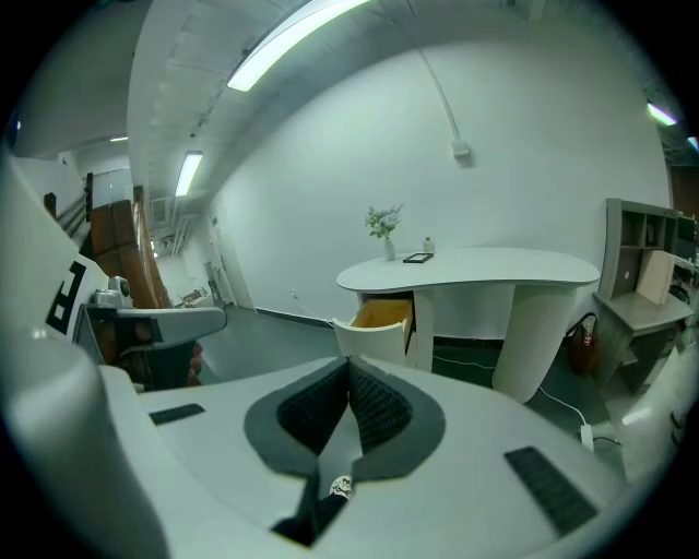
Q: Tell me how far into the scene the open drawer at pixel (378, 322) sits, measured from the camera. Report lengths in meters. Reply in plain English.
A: That's 0.810 meters.
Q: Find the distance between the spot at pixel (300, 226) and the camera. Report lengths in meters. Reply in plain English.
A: Roughly 1.514 meters from the viewpoint.
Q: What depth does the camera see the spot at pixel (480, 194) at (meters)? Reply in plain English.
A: It's roughly 0.724 meters from the lens.
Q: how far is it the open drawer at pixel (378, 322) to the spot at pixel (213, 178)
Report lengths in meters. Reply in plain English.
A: Roughly 3.887 meters in a straight line.
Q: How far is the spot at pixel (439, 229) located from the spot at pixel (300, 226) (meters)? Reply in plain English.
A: The distance is about 1.198 meters.
